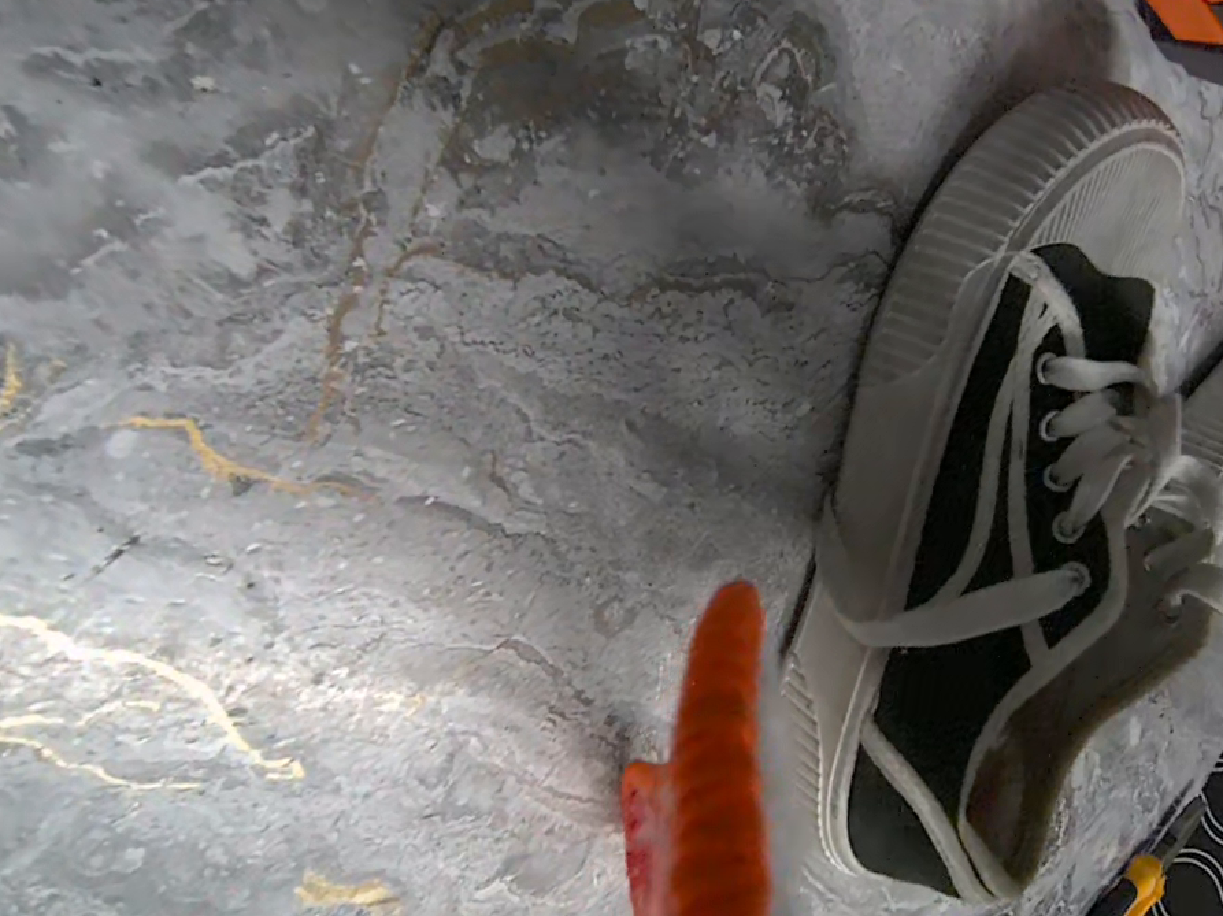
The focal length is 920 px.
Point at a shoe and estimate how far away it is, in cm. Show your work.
Position in the image: (1008, 444)
Endpoints: (895, 878), (1104, 87)
Size in pixels = √((1104 - 895)² + (878 - 87)²) = 818 px
True size ≈ 22.8 cm
Distance from the camera = focal length × true size / size in pixels = 920 × 22.8 / 818 = 25.6 cm
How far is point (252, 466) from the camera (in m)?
0.177
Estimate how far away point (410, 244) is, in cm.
18.0
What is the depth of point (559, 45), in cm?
18.4
